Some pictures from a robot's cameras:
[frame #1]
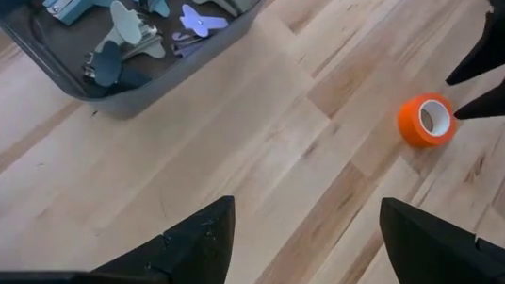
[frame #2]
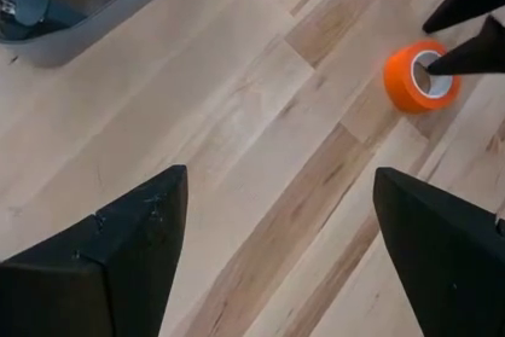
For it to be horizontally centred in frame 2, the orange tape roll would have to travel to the left.
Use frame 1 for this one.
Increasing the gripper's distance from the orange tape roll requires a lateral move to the left.
